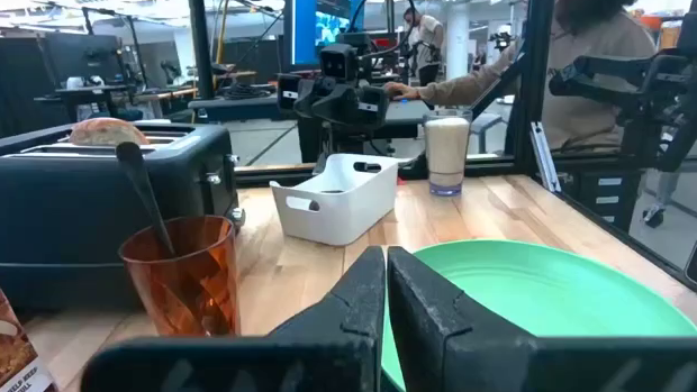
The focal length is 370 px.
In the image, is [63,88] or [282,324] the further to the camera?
[63,88]

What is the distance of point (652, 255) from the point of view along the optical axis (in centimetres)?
44.2

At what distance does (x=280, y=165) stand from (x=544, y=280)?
2.132 ft

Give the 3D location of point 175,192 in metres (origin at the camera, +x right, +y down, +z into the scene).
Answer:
(-0.169, -0.003, 0.357)

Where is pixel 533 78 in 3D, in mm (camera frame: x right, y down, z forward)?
(358, -228, 698)

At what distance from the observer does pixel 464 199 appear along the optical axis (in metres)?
0.66

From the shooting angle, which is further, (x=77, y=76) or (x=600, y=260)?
(x=77, y=76)

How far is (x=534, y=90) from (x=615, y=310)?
511 millimetres

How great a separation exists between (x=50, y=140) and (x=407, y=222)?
0.49 metres

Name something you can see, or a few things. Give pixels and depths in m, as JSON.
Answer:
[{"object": "dark spoon", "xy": [141, 194], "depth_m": 0.329}]

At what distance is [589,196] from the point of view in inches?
30.52

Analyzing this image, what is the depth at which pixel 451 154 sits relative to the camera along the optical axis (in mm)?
645

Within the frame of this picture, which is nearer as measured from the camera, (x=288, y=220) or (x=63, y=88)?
(x=288, y=220)

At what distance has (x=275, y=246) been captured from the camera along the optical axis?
52.2 cm

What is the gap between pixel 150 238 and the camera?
12.92 inches

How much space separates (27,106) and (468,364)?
17.301 feet

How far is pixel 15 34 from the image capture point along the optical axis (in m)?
3.71

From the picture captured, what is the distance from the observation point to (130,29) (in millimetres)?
4412
